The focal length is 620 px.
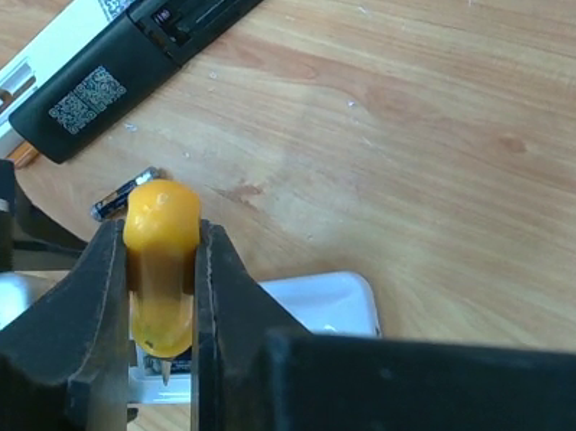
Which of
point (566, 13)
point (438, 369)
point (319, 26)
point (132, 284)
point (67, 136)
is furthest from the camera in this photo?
point (67, 136)

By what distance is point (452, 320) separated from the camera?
25.6 centimetres

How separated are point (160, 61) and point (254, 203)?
0.272 feet

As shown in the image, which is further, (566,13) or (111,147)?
(111,147)

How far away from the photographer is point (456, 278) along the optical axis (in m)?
0.256

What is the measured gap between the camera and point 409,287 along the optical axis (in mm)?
262

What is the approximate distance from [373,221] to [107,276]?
0.579 feet

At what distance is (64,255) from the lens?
0.809 feet

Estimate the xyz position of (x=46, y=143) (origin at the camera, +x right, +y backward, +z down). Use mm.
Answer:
(-127, -310, -38)

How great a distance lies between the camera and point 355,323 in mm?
251

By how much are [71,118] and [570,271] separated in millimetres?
226

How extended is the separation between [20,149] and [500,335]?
256 mm

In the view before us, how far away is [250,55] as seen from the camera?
0.289 metres

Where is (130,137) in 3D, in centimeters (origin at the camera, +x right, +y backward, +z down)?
(-8.2, -31.3, -4.0)

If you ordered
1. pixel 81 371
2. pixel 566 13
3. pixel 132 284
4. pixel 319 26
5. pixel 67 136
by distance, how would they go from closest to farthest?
pixel 81 371
pixel 132 284
pixel 566 13
pixel 319 26
pixel 67 136

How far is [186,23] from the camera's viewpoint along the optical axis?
0.284 meters

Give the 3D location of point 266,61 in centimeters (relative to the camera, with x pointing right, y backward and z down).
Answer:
(-1.1, -28.6, -7.1)

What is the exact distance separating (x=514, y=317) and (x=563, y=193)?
48 millimetres

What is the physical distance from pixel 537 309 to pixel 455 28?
0.110 m

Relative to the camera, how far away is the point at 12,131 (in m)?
0.321

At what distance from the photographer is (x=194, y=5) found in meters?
0.279

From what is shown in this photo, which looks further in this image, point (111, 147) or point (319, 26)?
point (111, 147)

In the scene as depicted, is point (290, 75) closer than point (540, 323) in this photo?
No
